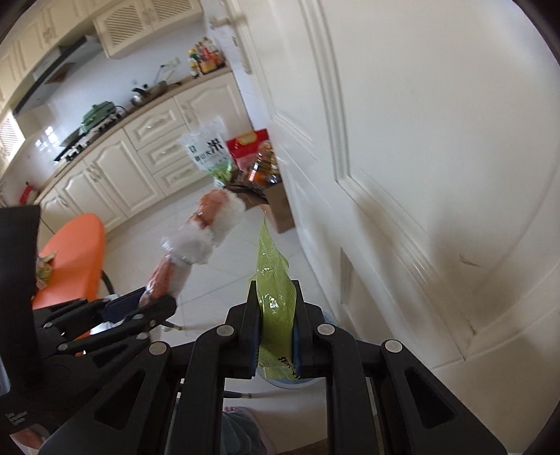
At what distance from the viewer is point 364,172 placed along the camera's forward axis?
0.752ft

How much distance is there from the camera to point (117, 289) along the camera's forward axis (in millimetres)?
1207

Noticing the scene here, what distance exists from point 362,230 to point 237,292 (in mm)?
869

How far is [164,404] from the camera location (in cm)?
4.6

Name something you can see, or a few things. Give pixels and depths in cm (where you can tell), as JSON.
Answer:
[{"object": "green bag", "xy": [274, 281], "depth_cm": 9.8}, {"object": "pale blue bin", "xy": [327, 319]}, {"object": "panelled door", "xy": [439, 155], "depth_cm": 11.4}]

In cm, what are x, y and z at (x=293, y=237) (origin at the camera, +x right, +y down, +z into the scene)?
(7.0, 5.2, 117.4)

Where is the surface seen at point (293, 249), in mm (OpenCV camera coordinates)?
(67, 111, 1126)

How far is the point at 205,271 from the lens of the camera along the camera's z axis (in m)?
1.159

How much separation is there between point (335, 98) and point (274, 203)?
856 millimetres

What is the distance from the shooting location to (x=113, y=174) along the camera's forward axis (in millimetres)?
1338

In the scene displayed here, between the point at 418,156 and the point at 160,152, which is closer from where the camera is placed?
the point at 418,156

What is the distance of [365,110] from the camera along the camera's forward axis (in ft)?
0.559

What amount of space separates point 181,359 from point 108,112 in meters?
1.955

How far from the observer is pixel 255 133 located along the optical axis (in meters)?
1.191

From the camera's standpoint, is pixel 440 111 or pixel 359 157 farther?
pixel 359 157

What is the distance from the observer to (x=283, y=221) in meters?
1.146

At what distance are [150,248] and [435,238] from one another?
1.637 m

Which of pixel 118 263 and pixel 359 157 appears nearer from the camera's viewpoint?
pixel 359 157
